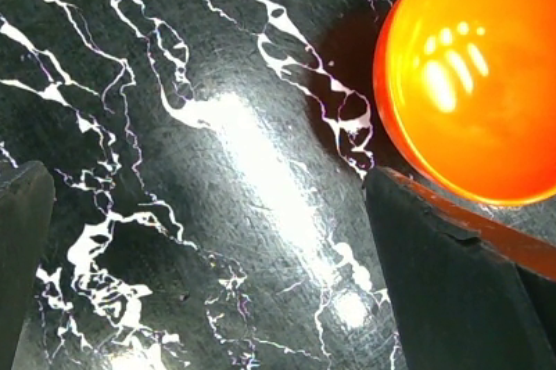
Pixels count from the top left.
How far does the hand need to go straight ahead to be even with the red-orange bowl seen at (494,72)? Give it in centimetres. The red-orange bowl seen at (494,72) lies ahead of the gripper tips, along the gripper axis, by 10.4 cm.
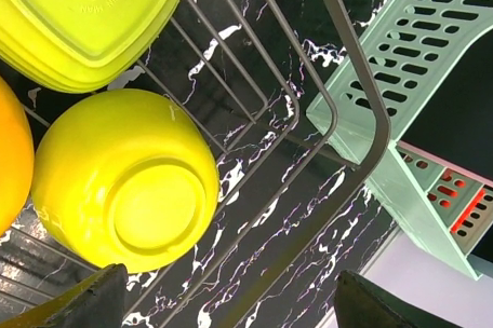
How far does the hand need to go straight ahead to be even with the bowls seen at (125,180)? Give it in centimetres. The bowls seen at (125,180) lies ahead of the gripper tips, along the gripper axis, by 7.0 cm.
